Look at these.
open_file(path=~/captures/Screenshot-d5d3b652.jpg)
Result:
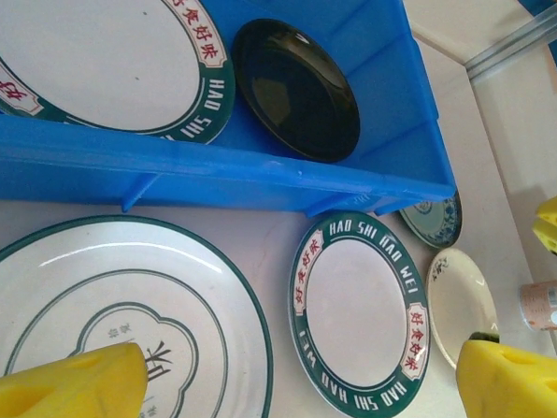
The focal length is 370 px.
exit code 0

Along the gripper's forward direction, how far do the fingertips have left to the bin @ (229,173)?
10.3 cm.
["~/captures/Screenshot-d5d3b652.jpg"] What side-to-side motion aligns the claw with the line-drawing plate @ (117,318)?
10.4 cm to the left.
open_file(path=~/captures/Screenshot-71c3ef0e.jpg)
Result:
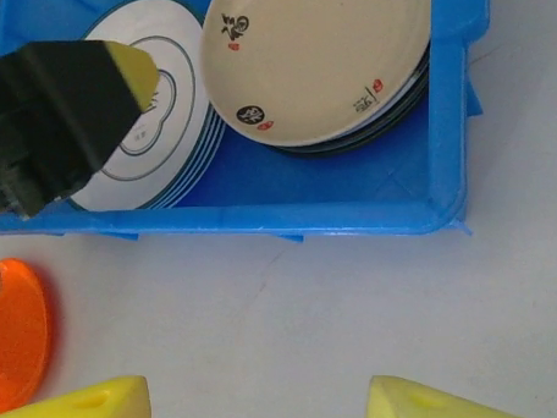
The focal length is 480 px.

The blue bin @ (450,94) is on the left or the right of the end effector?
Right.
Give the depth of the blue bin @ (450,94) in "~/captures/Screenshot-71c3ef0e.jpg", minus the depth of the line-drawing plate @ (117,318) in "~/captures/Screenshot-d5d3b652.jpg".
-2.8 cm.
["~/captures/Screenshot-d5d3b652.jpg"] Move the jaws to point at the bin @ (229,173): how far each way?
3.4 cm to the left, 1.6 cm up.
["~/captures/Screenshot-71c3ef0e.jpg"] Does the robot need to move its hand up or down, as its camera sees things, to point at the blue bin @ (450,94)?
Up.
